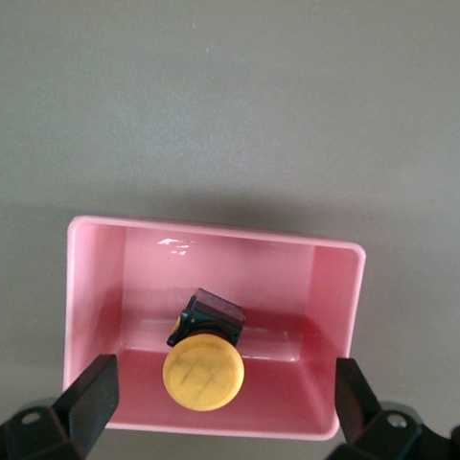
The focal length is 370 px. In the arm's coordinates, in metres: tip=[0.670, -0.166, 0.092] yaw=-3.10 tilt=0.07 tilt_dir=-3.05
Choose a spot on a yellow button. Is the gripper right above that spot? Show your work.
Yellow button: pixel (204, 366)
Where the gripper would land: (229, 350)
Gap right in the image: about -0.012 m
Gap up in the image: about -0.005 m
Image right, in the arm's axes = (cos(yaw), sin(yaw)) = (cos(-3.10), sin(-3.10)) = (-0.999, -0.042)
Image up, in the arm's axes = (-sin(yaw), cos(yaw)) = (0.042, -0.999)
Move = gap right * image right + gap up * image up = -0.012 * (-0.999, -0.042) + (-0.005) * (0.042, -0.999) = (0.012, 0.005) m
New position = tip + move = (0.670, -0.166) + (0.012, 0.005) = (0.682, -0.161) m
Distance to move = sqrt(0.012^2 + 0.005^2) = 0.013 m
Lined up (within 0.02 m)? 0.013 < 0.02, so yes
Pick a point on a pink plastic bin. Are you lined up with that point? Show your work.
Pink plastic bin: pixel (135, 272)
Where the gripper would land: (229, 350)
Gap right in the image: about -0.062 m
Gap up in the image: about 0.024 m
Image right, in the arm's axes = (cos(yaw), sin(yaw)) = (cos(-3.10), sin(-3.10)) = (-0.999, -0.042)
Image up, in the arm's axes = (-sin(yaw), cos(yaw)) = (0.042, -0.999)
Move = gap right * image right + gap up * image up = -0.062 * (-0.999, -0.042) + 0.024 * (0.042, -0.999) = (0.063, -0.021) m
New position = tip + move = (0.670, -0.166) + (0.063, -0.021) = (0.733, -0.187) m
Distance to move = sqrt(0.063^2 + (-0.021)^2) = 0.066 m
Lined up (within 0.02 m)? 0.066 >= 0.02, so no
